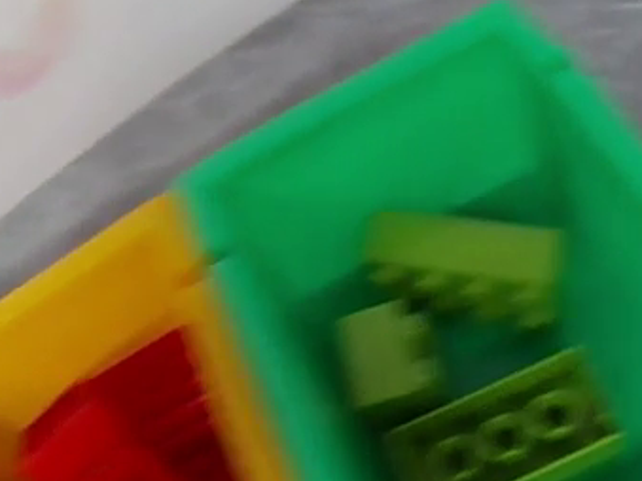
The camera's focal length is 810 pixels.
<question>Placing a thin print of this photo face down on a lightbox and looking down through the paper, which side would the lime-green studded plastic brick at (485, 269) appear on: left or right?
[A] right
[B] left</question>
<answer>B</answer>
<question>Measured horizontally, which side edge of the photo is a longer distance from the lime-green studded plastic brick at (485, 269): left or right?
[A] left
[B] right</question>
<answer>A</answer>
